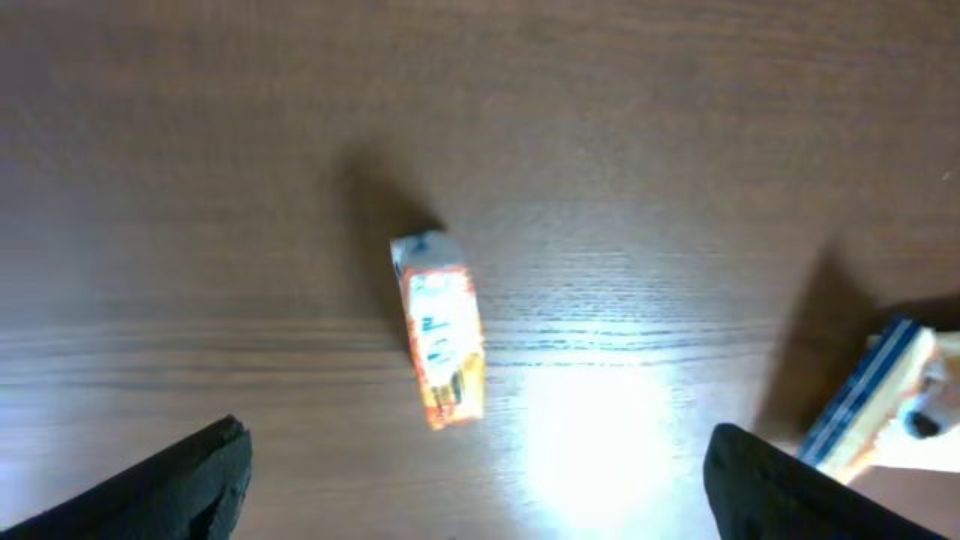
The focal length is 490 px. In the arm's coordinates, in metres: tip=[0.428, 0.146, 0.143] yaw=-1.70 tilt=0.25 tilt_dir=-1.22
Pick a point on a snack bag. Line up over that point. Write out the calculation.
Snack bag: at (438, 293)
Going straight down, the gripper lands at: (419, 279)
Offset right in the image ≈ 0.007 m
Offset up in the image ≈ -0.005 m
Image right, in the arm's axes = (cos(yaw), sin(yaw)) = (cos(-1.70), sin(-1.70)) = (-0.129, -0.992)
Image up, in the arm's axes = (-sin(yaw), cos(yaw)) = (0.992, -0.129)
Move = offset right × image right + offset up × image up = 0.007 × (-0.129, -0.992) + (-0.005) × (0.992, -0.129) = (-0.006, -0.006) m
New position = tip + move = (0.428, 0.146) + (-0.006, -0.006) = (0.422, 0.140) m
Distance to move = √((-0.006)² + (-0.006)²) = 0.008 m
Lined up before the move (within 0.02 m)? 0.008 < 0.02, so yes
